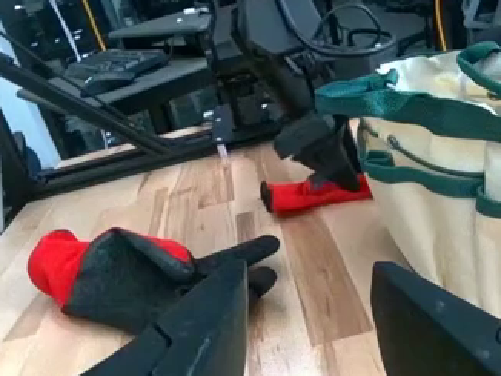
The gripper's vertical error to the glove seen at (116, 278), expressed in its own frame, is 15.9 centimeters down.
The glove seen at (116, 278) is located 34.5 centimeters from the end effector's fingertips.
